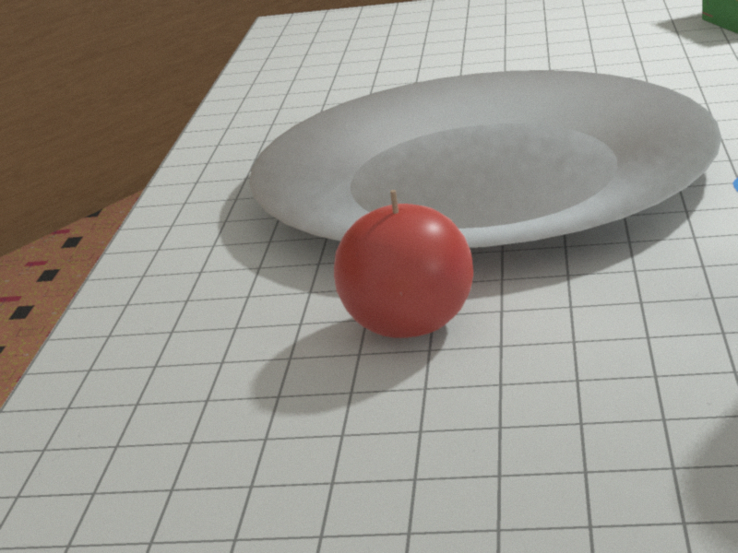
Hey, which is nearer the camera, the spot at pixel <60, 145> or the spot at pixel <184, 264>? The spot at pixel <184, 264>
does the camera sit more than 16 inches from the plate at <491, 154> Yes
Along the viewing direction, how far away is the spot at pixel <468, 101>? Roughly is fine. Don't use digits. Thirty-one inches
